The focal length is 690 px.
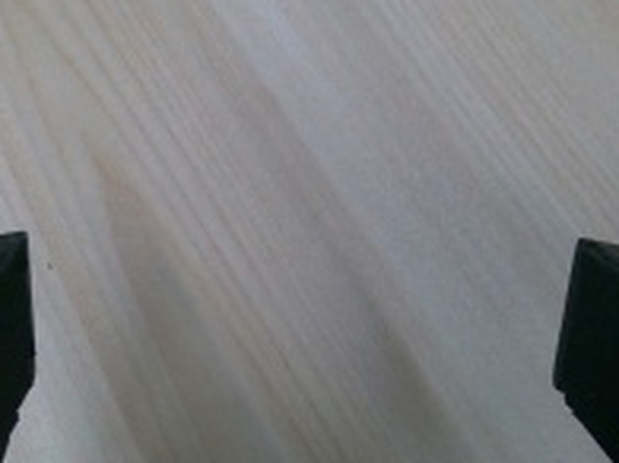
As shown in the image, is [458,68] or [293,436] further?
[458,68]

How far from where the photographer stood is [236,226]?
5.61 inches

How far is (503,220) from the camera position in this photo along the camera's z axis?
0.490ft

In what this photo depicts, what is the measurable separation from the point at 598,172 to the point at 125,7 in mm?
109

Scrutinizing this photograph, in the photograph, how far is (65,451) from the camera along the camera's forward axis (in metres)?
0.128

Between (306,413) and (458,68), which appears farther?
(458,68)

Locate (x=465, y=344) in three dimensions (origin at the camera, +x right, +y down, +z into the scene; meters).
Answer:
(0.030, 0.022, 0.142)

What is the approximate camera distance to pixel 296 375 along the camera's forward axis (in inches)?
5.39

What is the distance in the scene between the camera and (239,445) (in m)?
0.133

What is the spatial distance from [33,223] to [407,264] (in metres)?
0.078

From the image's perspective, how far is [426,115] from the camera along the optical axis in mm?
153

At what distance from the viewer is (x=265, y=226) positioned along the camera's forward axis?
0.470ft

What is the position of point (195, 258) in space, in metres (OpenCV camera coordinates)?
(-0.024, 0.006, 0.140)

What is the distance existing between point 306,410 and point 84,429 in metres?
0.043

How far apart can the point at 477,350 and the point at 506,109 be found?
53 millimetres

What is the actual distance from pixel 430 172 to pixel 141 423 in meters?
0.078

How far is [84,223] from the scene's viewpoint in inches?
5.47

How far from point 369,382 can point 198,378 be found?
0.110 feet

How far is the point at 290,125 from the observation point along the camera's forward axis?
0.149m

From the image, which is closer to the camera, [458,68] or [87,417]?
[87,417]

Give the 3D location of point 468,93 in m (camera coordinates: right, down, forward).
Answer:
(0.034, -0.030, 0.155)
